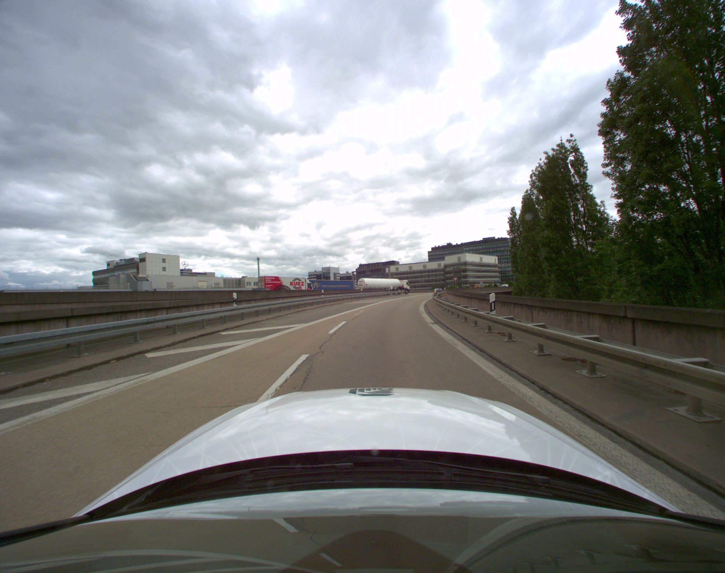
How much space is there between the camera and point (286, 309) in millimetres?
17906

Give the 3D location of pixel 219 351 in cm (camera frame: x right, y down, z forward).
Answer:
(-362, 160, 664)

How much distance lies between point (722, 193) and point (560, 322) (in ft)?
24.9

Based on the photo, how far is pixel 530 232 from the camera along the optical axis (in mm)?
32261

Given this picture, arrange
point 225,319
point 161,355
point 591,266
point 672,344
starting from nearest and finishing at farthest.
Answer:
1. point 672,344
2. point 161,355
3. point 225,319
4. point 591,266

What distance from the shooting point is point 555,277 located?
1963 centimetres

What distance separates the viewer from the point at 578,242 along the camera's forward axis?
63.0 ft

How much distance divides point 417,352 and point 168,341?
672 cm

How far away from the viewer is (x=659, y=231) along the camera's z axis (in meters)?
9.49

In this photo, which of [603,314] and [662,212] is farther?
[662,212]

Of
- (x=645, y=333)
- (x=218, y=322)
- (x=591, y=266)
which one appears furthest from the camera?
(x=591, y=266)

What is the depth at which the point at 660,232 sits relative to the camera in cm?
940

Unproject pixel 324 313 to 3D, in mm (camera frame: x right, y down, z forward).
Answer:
(-2541, 1643, 15805)

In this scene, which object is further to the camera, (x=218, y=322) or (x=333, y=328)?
(x=218, y=322)

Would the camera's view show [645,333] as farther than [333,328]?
No

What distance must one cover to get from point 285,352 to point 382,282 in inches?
1944

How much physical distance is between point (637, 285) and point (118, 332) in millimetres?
15808

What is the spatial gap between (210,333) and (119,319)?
2.34 m

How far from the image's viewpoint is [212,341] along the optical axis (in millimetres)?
7784

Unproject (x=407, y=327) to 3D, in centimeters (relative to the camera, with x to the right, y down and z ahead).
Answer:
(151, 158, 1019)

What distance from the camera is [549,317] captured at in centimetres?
682

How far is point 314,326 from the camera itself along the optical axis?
10.6m

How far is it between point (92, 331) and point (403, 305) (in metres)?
18.2
